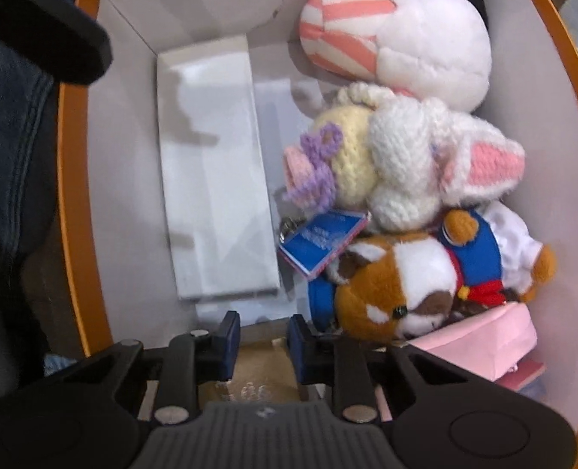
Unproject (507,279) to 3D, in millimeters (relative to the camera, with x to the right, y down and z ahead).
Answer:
(111, 21, 135)

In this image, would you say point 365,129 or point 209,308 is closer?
point 365,129

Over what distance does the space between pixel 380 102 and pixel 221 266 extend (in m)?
0.121

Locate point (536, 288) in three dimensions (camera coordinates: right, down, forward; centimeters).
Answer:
(13.6, 2.7, 13.6)

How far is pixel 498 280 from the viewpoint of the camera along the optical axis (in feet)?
0.431

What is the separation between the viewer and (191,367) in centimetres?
7.2

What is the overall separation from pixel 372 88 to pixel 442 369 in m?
0.122

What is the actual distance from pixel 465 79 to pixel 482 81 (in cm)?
1.5

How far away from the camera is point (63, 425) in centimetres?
4.3

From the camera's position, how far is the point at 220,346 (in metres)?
0.094

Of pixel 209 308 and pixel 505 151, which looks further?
pixel 209 308

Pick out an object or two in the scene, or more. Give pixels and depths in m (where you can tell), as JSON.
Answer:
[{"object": "blue tag", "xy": [321, 242], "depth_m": 0.153}, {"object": "red panda plush", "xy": [392, 295], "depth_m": 0.134}, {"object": "orange box", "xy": [71, 214]}, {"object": "white folded sheet", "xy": [212, 180], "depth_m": 0.179}, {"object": "pink pouch", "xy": [482, 339], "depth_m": 0.118}]

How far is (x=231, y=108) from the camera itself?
17.7 cm

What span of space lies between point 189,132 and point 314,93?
80 mm

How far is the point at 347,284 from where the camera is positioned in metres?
0.147

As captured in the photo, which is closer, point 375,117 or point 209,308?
point 375,117

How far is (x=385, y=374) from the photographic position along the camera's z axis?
0.082 m

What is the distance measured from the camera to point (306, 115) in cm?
18.7
